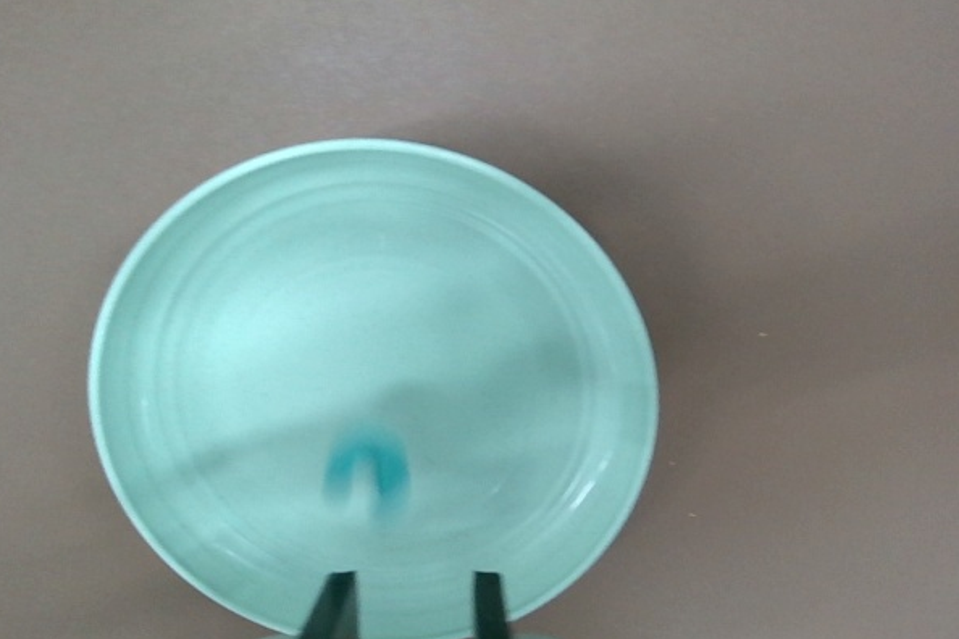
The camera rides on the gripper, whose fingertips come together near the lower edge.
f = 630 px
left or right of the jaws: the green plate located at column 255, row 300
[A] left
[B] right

[A]

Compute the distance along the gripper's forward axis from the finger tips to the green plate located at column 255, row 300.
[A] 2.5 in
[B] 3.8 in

[A]

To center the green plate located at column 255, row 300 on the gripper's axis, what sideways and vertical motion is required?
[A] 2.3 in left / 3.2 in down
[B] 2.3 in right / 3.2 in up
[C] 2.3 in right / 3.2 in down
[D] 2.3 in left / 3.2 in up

[D]

